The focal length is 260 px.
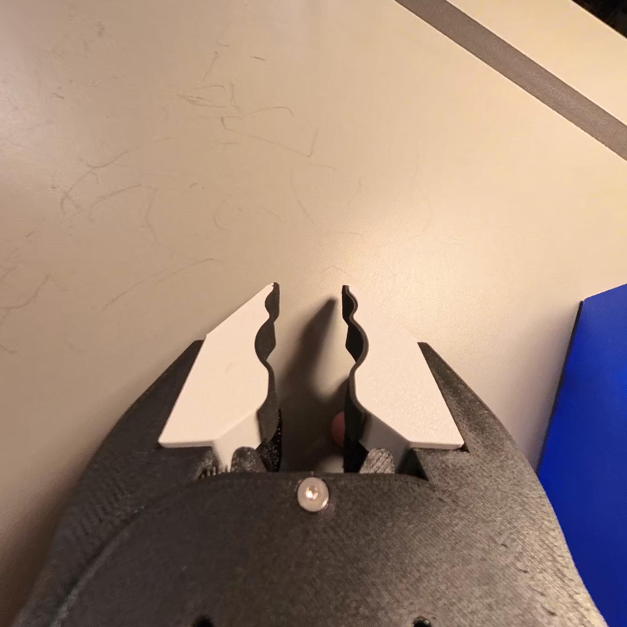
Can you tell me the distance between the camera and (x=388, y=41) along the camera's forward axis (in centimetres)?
22.9

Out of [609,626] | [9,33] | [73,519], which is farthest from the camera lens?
[9,33]

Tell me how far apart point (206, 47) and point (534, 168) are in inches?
10.81

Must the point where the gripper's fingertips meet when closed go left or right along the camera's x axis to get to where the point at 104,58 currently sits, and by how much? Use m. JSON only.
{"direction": "left", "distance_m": 0.138}

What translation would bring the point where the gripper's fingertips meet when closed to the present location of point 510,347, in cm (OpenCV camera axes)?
(13.1, 3.6, 2.0)

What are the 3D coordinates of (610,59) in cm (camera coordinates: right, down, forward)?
(32.0, -27.4, 28.4)

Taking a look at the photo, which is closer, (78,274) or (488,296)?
(78,274)

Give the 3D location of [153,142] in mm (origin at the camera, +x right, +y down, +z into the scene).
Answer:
(-101, -108, 166)

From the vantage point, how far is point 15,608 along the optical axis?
0.340 feet

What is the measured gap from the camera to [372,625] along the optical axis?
37 mm

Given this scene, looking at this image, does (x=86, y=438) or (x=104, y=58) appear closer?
(x=86, y=438)

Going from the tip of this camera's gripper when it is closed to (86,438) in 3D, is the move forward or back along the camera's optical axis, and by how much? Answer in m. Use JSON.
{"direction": "back", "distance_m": 0.032}

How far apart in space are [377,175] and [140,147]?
0.156 meters

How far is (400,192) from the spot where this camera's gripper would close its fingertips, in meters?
0.105

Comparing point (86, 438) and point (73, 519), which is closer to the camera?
point (73, 519)

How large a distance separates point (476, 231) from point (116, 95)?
0.857 feet

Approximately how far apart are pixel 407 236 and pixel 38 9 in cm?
29.0

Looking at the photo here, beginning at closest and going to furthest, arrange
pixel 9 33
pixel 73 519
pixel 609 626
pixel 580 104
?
pixel 73 519 → pixel 609 626 → pixel 9 33 → pixel 580 104

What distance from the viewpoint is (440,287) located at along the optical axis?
17.6 centimetres

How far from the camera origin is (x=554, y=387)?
17.1cm

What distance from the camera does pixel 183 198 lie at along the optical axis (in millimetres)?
161

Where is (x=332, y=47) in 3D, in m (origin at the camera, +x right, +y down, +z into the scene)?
(0.016, -0.218, 0.216)

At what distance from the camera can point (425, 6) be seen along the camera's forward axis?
25.1cm

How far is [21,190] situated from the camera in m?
0.145

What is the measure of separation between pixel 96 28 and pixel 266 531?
303mm

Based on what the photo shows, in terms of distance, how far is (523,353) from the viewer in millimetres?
174

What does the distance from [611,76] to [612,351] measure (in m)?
0.329
